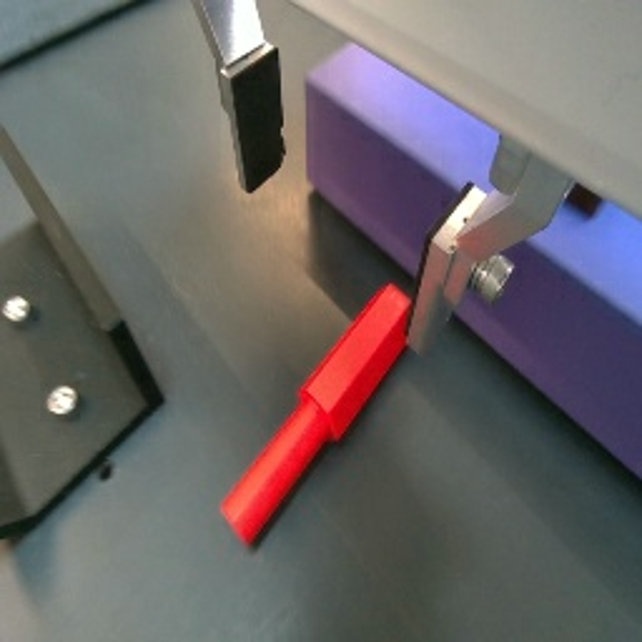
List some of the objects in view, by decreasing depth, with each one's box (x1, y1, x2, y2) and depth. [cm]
purple rectangular block: [306, 45, 642, 476], 17.2 cm
black metal bracket: [0, 128, 163, 537], 17.0 cm
red plastic peg: [221, 286, 411, 544], 16.1 cm

